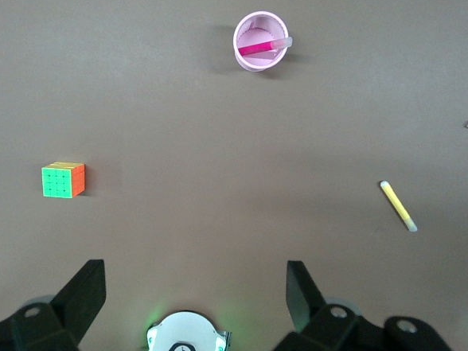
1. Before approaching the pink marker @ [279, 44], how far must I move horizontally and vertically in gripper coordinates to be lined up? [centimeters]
Go 11.4 cm right and 22.5 cm up.
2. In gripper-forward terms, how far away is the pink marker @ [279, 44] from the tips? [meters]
0.356 m forward.
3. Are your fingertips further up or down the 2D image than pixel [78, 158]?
In the 2D image, the fingertips appear further down.
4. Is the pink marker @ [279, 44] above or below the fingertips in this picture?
In the picture, the pink marker @ [279, 44] is above the fingertips.
